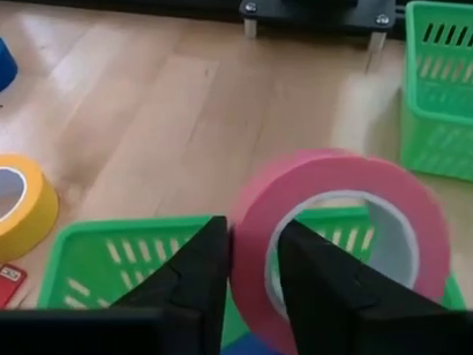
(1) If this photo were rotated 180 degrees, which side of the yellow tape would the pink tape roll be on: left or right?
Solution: left
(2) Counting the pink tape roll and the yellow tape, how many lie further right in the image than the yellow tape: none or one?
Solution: one
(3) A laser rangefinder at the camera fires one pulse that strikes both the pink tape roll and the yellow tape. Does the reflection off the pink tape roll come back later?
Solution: no
